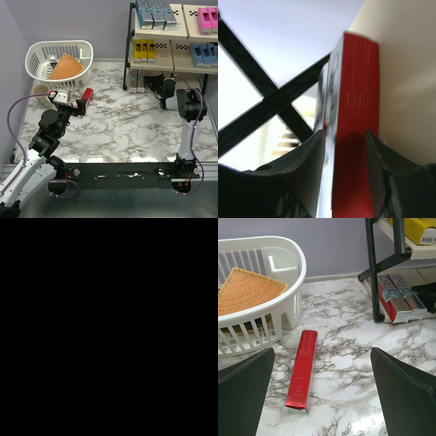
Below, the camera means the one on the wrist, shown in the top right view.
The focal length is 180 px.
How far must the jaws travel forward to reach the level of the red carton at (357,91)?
0.04 meters.

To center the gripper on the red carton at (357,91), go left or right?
Right.

